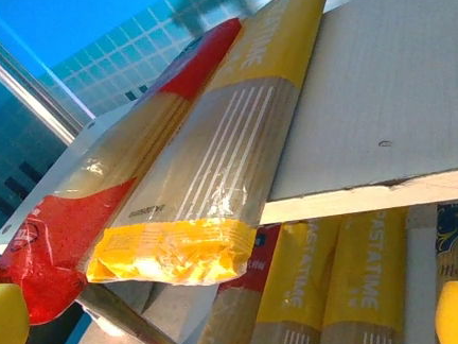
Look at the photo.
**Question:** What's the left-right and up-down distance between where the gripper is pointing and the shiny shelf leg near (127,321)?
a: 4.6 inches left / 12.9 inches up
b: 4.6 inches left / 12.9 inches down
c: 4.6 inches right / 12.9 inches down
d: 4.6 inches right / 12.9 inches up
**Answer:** b

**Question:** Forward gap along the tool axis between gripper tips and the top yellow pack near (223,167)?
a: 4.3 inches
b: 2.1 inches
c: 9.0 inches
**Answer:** a

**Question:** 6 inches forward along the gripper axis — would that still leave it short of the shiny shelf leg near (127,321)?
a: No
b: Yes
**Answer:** b

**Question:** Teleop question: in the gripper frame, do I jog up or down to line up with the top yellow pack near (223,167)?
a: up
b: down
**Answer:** b

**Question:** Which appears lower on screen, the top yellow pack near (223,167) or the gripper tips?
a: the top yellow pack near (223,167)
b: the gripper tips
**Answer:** b

